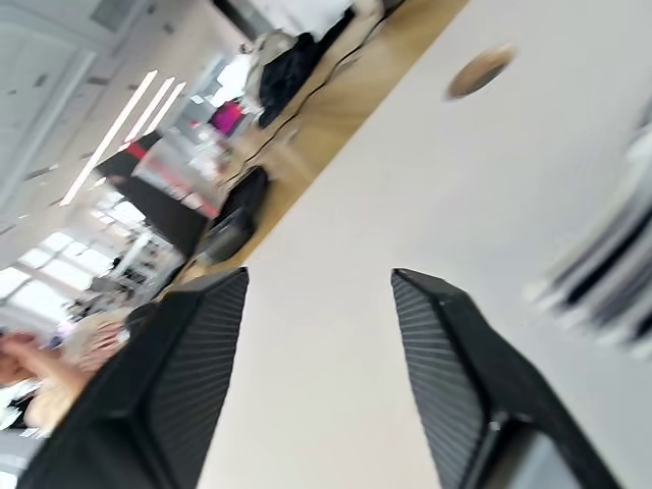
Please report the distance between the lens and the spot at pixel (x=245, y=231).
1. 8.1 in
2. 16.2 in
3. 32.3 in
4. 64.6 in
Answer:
2. 16.2 in
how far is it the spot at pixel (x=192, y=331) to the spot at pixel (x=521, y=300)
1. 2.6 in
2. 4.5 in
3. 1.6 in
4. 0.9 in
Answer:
2. 4.5 in
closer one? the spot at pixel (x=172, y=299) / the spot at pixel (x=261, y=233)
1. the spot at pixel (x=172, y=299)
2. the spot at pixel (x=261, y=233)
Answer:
1. the spot at pixel (x=172, y=299)
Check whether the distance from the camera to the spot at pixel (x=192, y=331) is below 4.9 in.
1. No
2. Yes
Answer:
2. Yes
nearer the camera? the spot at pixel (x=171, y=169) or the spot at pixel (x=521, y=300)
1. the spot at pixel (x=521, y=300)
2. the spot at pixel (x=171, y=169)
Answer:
1. the spot at pixel (x=521, y=300)
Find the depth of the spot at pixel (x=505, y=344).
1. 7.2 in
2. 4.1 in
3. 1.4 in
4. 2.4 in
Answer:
4. 2.4 in
